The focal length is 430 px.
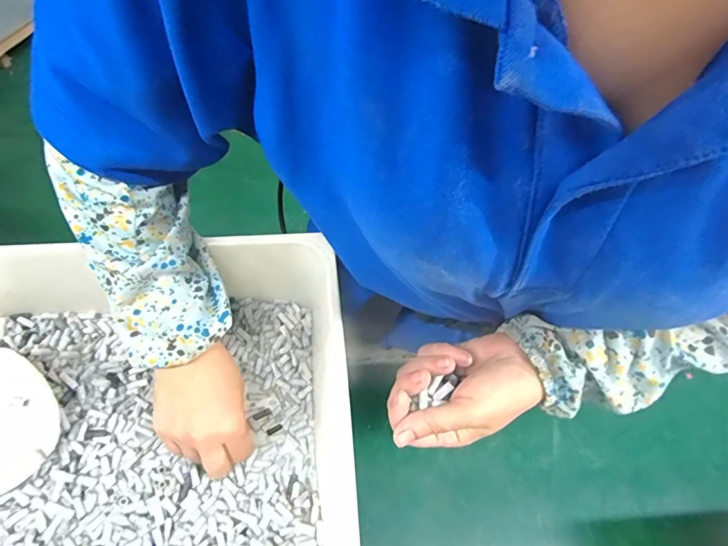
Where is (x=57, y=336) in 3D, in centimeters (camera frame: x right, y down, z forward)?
(-29.7, 6.2, 39.0)

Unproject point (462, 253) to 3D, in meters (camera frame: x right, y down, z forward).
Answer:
(0.048, -0.010, 0.214)

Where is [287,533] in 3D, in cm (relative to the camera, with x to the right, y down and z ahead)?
(-6.2, 20.8, 33.6)

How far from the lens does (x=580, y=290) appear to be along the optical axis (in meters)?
0.23

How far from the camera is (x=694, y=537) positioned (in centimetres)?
39.7

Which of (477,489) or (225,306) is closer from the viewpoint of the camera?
(225,306)

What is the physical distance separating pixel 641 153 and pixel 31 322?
49.4 centimetres

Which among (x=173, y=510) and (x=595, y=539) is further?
(x=595, y=539)

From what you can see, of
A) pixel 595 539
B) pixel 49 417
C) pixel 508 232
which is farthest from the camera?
pixel 595 539

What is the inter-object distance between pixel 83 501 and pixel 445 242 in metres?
0.35

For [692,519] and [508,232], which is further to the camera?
[692,519]

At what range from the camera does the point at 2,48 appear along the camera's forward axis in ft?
5.65

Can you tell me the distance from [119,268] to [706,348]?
38.6cm

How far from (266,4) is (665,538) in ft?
1.65

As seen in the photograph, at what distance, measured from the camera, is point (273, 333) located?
416mm

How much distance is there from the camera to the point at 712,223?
0.18m

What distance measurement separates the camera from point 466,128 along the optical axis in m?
0.17

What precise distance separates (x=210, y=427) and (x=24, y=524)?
0.16 metres

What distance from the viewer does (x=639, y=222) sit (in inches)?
7.48

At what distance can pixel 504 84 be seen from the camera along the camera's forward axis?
0.13 metres

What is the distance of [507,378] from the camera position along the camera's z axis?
0.28m

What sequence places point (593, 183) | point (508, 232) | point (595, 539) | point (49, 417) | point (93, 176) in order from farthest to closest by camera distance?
point (595, 539), point (49, 417), point (93, 176), point (508, 232), point (593, 183)

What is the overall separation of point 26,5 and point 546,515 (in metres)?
2.56
